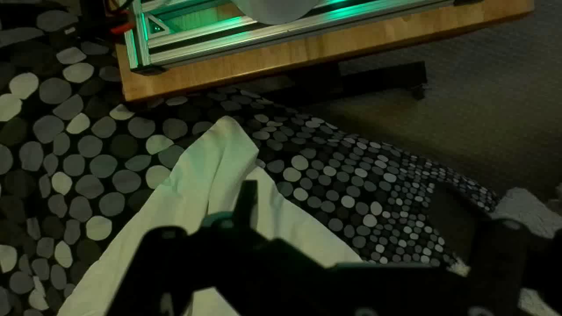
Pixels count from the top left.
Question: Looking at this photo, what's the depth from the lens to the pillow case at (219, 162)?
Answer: Somewhere near 0.546 m.

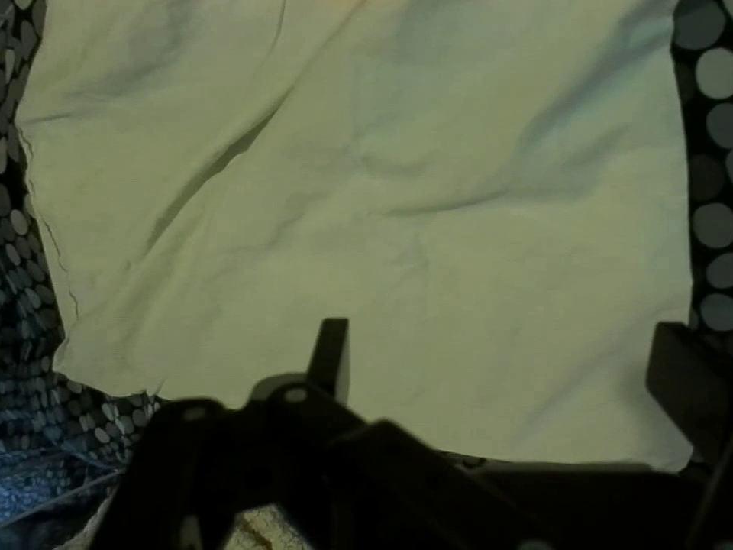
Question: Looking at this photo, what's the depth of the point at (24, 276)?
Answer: Somewhere near 0.764 m.

